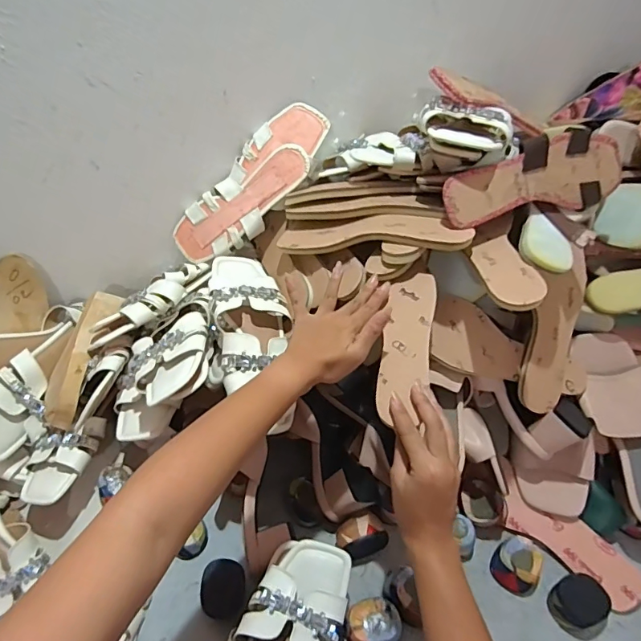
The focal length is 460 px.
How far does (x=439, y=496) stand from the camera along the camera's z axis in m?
0.417

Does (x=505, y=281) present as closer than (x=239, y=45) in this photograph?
Yes

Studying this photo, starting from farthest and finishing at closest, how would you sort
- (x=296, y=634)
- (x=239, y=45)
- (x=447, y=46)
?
(x=447, y=46) > (x=239, y=45) > (x=296, y=634)

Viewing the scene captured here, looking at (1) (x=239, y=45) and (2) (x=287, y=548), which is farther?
(1) (x=239, y=45)

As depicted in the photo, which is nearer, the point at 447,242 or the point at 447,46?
the point at 447,242

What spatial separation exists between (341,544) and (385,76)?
2.082ft

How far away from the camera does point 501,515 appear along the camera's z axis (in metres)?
0.608

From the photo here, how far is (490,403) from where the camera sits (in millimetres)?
681

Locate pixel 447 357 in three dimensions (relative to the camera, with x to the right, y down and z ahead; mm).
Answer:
(151, 47, 582)

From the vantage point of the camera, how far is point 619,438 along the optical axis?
1.972 ft

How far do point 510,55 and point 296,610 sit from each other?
767 mm

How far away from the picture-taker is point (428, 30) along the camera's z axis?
659 mm

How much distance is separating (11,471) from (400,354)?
0.518 meters

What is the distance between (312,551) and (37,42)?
639 mm

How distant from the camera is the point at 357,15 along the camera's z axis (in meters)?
0.620

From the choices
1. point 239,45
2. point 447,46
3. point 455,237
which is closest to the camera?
point 455,237

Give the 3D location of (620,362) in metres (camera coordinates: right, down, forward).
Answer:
(0.377, 0.055, 0.631)

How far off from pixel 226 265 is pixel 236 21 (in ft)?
0.958

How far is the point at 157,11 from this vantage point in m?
0.521

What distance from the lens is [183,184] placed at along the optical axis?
0.664 m

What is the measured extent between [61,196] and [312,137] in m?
0.352

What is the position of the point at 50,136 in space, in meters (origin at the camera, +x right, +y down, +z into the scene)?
(-0.335, -0.227, 0.554)

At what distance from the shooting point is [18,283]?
62.5 centimetres
